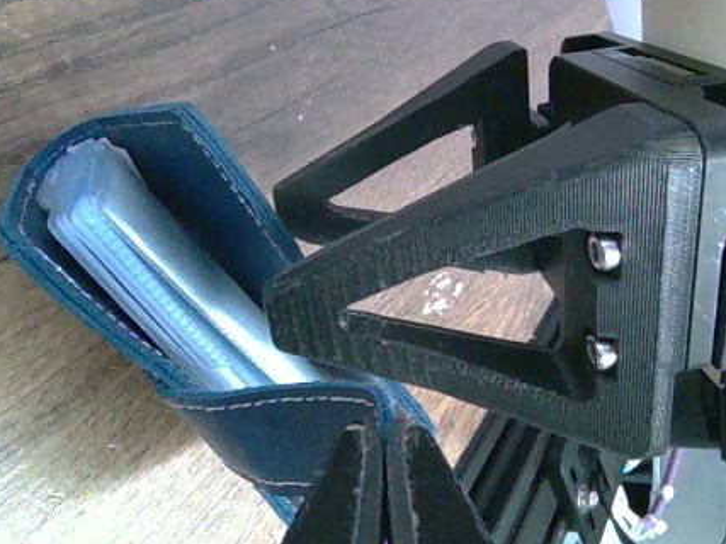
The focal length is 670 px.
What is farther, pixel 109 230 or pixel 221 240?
pixel 221 240

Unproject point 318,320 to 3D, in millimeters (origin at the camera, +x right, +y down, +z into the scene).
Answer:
(-8, 9, 129)

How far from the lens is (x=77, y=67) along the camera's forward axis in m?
0.18

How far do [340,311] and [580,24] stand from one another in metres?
0.45

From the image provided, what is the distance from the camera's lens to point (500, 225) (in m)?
0.11

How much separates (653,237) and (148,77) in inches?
6.21

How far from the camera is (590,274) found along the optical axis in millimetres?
117

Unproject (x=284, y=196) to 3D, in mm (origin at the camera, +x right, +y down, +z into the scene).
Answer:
(-21, -20, 176)

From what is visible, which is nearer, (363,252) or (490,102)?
(363,252)

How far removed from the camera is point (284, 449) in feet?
0.41

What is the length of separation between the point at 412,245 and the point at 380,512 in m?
0.06

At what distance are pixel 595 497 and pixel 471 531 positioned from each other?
14.21 inches

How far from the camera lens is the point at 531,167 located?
11.3cm

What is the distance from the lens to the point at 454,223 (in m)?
0.12

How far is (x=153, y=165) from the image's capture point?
0.454 feet

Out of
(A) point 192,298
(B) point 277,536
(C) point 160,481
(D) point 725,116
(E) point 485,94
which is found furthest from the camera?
(B) point 277,536

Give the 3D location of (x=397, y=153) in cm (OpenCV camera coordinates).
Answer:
(0.9, -3.1, 17.3)

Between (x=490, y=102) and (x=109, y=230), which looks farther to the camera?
(x=490, y=102)

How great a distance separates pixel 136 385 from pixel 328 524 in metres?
0.14

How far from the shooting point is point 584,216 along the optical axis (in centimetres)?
10.8

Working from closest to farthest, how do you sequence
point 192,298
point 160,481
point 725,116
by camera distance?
point 725,116 < point 192,298 < point 160,481

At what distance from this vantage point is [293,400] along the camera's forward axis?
114mm

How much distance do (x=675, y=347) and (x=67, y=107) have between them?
0.533 feet
